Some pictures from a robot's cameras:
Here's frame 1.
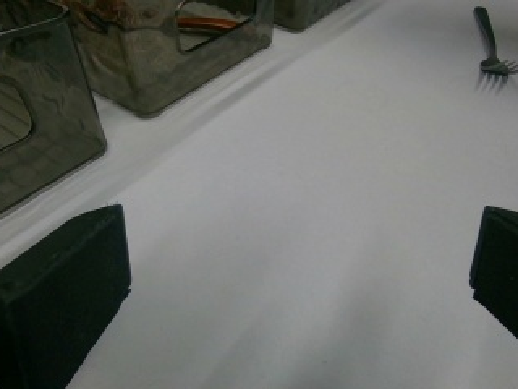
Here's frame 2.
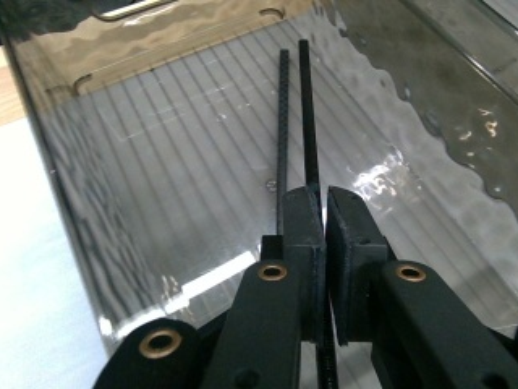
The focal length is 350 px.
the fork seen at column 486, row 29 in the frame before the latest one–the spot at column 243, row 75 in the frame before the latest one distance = 27 cm
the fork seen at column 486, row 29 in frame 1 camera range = 36 cm
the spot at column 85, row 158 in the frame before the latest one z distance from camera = 20 cm
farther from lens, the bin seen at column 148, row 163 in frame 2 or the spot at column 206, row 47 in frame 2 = the spot at column 206, row 47 in frame 2
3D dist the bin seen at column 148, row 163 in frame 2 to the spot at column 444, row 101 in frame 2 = 16 cm
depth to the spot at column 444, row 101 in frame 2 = 15 cm
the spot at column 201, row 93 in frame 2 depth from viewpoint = 22 cm
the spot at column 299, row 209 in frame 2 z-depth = 10 cm
